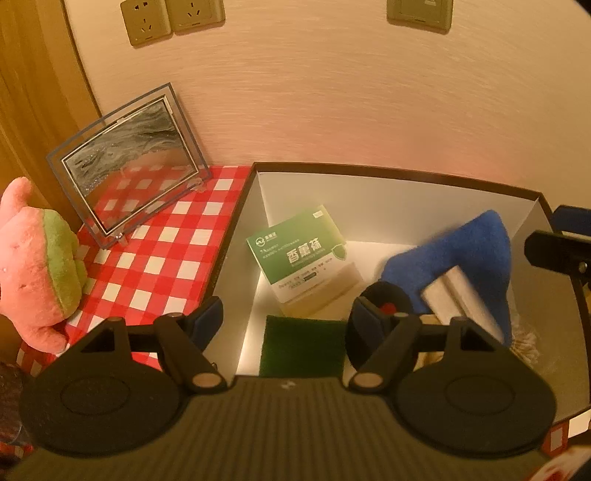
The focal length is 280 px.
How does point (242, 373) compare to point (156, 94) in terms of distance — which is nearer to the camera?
point (242, 373)

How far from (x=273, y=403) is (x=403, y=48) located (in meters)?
0.382

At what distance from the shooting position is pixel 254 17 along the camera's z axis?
275mm

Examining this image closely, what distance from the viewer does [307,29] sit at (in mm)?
280

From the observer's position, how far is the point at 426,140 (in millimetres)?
364

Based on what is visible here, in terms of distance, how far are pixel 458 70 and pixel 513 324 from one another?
333 mm

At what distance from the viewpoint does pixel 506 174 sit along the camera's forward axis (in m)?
0.359

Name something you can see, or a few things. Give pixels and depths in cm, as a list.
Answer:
- blue cloth [465,255]: 20.7 cm
- pale block [456,295]: 19.3 cm
- white-lined box [387,207]: 28.6 cm
- green carton [302,255]: 27.4 cm
- red checked cloth [163,255]: 35.7 cm

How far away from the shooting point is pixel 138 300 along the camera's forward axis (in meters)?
0.314

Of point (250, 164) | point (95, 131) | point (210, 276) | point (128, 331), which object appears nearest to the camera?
point (128, 331)

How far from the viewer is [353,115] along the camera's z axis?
1.199 ft

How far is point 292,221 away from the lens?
0.937ft

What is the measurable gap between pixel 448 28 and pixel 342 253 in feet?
1.043

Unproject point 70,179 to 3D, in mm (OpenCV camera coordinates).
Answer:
(-307, -78, 296)

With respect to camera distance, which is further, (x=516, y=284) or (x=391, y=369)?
(x=516, y=284)

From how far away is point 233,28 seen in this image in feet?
0.954

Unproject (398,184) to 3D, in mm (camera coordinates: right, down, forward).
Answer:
(112, -50, 259)

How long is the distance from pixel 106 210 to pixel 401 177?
1.300 feet
